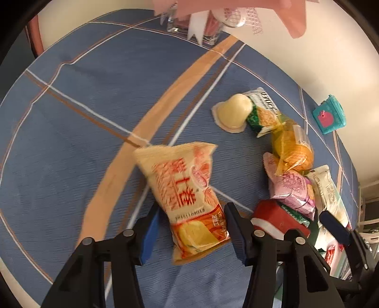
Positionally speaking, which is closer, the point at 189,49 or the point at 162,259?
the point at 162,259

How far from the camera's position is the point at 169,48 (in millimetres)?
185

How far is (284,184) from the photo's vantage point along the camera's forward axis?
0.443ft

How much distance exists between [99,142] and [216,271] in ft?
0.599

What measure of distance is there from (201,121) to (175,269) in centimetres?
16.0

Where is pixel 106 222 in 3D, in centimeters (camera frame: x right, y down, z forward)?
(-7.8, 5.1, 11.0)

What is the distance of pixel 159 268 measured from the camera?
112 millimetres

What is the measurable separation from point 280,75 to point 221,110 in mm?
272

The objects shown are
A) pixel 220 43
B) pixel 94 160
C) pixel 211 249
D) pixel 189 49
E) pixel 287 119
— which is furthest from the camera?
pixel 220 43

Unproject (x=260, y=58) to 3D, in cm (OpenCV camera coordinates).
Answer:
(17.3, -27.3, 26.2)

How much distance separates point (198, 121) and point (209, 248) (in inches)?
5.12

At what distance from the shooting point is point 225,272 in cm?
12.6

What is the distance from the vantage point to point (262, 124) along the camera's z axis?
0.162 metres

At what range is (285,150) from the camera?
0.136 metres

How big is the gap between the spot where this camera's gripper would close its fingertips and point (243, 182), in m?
0.068

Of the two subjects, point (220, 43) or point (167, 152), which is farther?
point (220, 43)

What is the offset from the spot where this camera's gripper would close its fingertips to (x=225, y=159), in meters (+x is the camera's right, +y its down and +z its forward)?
(0.038, -0.042, 0.028)

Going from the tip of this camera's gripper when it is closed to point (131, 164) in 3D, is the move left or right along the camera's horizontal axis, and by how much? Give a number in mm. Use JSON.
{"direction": "left", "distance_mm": 56}

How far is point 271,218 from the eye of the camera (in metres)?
0.123

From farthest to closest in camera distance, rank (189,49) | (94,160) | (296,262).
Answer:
1. (189,49)
2. (94,160)
3. (296,262)

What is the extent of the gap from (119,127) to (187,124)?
0.239 feet

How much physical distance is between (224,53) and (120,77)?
0.200 m

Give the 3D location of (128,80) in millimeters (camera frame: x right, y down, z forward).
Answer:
(-81, -110, 150)

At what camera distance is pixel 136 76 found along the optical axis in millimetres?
155

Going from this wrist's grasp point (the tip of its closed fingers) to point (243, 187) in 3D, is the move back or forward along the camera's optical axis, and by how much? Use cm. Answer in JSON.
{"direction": "forward", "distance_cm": 2.6}

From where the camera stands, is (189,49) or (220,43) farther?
(220,43)

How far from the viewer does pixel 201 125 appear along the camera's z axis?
0.526 ft
